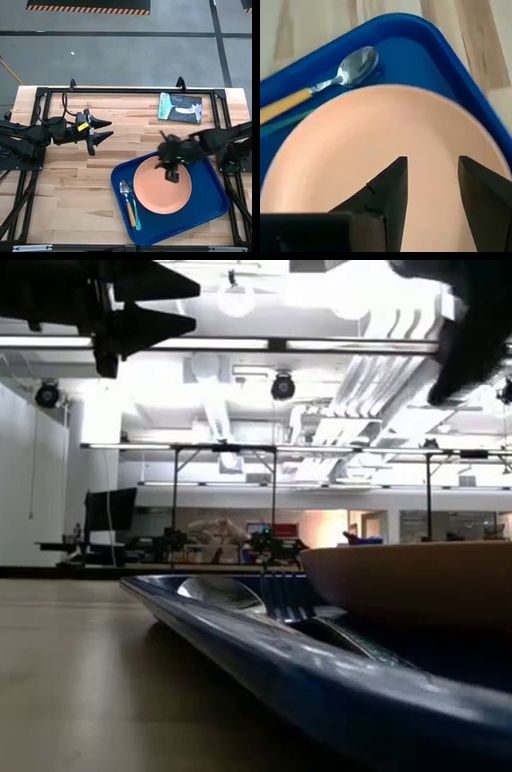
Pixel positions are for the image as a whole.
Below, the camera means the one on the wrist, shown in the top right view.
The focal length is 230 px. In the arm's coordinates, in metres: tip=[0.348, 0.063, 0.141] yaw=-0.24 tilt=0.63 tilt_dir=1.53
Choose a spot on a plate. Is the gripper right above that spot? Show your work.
Plate: pixel (375, 146)
Where the gripper would land: (441, 177)
Error right in the picture ~ -0.074 m
Error up in the picture ~ 0.034 m
Picture right, in the arm's axes = (cos(yaw), sin(yaw)) = (cos(-0.24), sin(-0.24)) = (0.971, -0.238)
Picture up, in the arm's axes = (-sin(yaw), cos(yaw)) = (0.238, 0.971)
Move = error right * picture right + error up * picture up = -0.074 * (0.971, -0.238) + 0.034 * (0.238, 0.971) = (-0.064, 0.051) m
Goal = tip + move = (0.348, 0.063) + (-0.064, 0.051) = (0.284, 0.114) m
Distance to move = sqrt((-0.064)**2 + 0.051**2) = 0.082 m
Lined up (within 0.02 m)? 0.082 >= 0.02, so no
